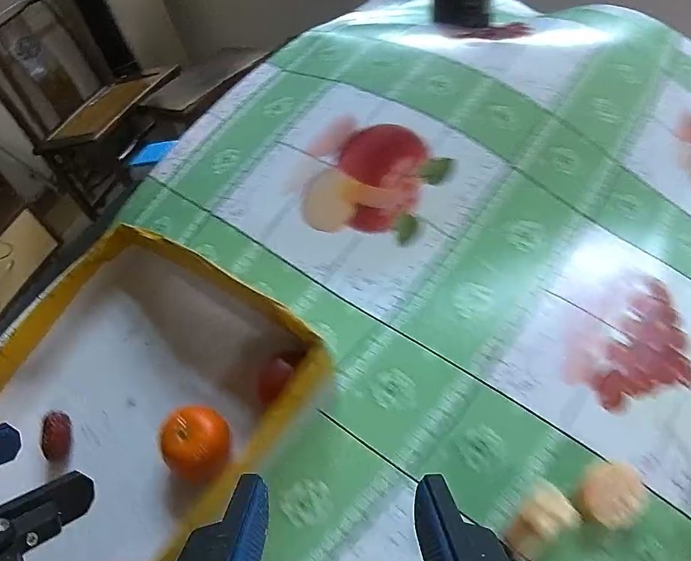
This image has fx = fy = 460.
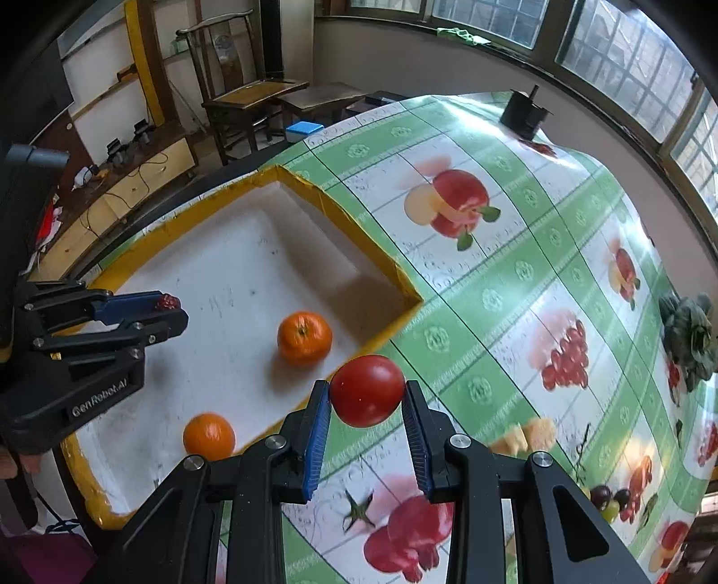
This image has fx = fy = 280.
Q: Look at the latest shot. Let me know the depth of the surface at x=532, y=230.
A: 241 mm
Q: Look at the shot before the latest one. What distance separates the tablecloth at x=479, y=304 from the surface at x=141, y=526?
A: 213 mm
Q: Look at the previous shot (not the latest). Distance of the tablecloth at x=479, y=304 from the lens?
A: 240 mm
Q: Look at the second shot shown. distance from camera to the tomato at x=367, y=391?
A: 107 mm
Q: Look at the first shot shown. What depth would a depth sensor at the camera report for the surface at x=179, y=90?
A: 1223 mm
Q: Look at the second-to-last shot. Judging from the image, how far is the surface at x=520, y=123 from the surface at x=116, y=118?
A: 1250 mm
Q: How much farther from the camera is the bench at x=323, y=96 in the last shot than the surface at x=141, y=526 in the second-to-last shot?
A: 745 mm
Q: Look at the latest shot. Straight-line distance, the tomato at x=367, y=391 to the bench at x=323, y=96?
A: 1329 mm
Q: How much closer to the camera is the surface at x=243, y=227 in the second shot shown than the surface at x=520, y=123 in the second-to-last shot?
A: 63 mm
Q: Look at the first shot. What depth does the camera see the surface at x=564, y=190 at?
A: 271 mm
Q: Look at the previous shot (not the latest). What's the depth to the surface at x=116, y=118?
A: 1185 mm
